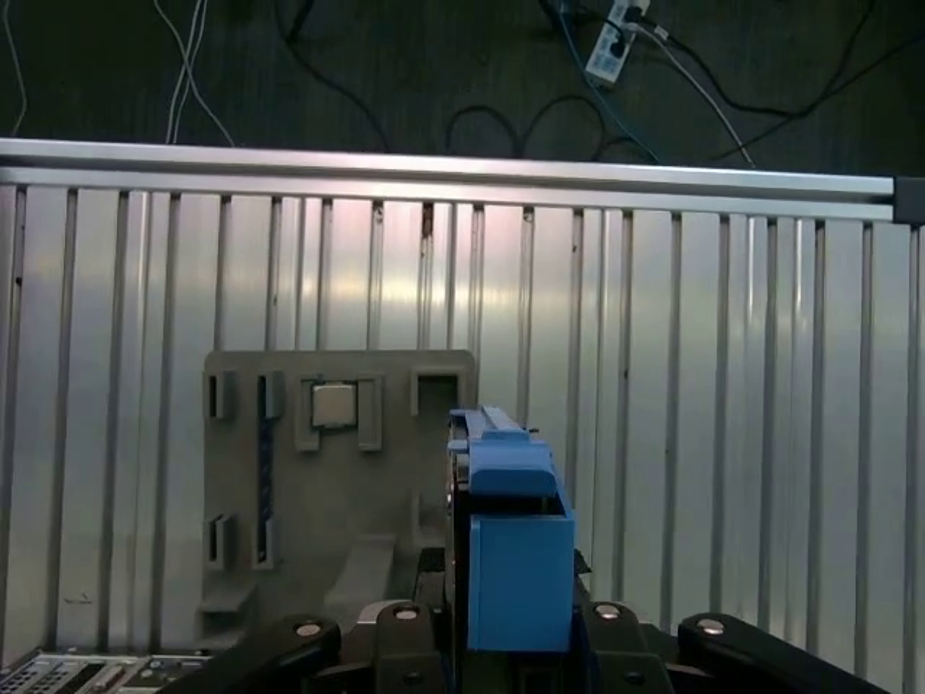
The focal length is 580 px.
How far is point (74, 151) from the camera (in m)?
0.447
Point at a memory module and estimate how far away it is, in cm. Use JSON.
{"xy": [266, 464], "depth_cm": 43.0}
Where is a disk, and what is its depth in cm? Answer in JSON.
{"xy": [512, 558], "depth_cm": 11.2}
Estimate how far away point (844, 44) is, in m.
1.356
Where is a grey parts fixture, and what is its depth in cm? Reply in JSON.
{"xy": [360, 490], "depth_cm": 44.0}
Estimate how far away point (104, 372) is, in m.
0.445
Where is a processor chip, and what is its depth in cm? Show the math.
Position in the image: (333, 407)
Edge pixels: (312, 406), (356, 406)
Apparent size = 356 − 312 = 44 px
Physical size ≈ 3.2 cm
Distance from the camera = focal length × physical size / apparent size = 580 × 3.2 / 44 = 42.2 cm
